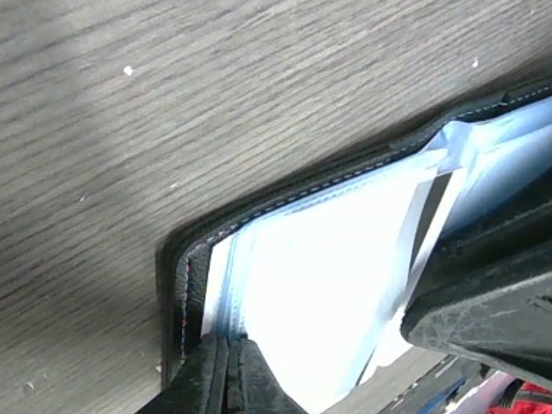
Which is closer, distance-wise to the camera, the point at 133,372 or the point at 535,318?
the point at 133,372

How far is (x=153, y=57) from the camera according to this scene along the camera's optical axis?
0.292 ft

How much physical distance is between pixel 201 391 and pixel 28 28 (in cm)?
5.9

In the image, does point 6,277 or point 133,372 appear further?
point 133,372

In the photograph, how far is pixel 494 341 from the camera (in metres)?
0.19

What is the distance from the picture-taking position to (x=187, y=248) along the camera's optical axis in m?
0.12

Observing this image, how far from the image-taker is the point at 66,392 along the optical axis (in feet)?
0.40

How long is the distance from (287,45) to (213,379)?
57 millimetres

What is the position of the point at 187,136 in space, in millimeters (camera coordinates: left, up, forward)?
(15, 11, 103)

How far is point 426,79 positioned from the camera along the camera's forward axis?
0.476ft

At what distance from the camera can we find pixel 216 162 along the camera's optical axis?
0.367 feet

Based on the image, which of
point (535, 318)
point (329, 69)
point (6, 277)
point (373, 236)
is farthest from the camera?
point (535, 318)

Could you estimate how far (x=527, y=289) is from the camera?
172mm

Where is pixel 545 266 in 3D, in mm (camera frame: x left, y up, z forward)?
(-71, -16, 170)

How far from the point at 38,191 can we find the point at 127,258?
2.6cm

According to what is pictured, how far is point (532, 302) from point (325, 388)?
65 mm

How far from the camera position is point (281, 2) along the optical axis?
0.327 feet

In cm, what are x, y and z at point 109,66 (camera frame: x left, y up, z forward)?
(2.2, 1.9, 8.4)

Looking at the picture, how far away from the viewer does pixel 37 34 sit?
2.94 inches

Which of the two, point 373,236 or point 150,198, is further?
point 373,236

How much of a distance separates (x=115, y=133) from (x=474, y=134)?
101mm

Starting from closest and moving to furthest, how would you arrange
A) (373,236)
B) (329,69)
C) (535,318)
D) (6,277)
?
(6,277), (329,69), (373,236), (535,318)

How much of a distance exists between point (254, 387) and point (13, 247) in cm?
4.4
